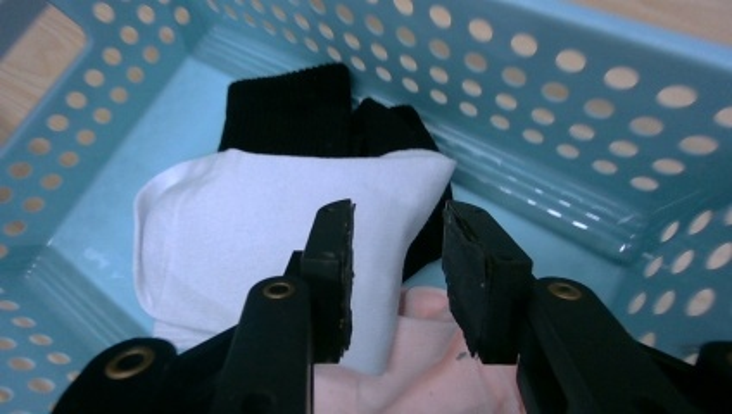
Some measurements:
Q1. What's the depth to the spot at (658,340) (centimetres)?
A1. around 11.4cm

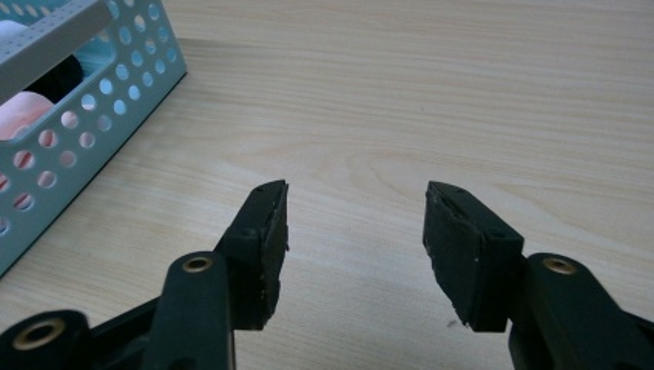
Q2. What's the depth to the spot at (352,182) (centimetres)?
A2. around 19.1cm

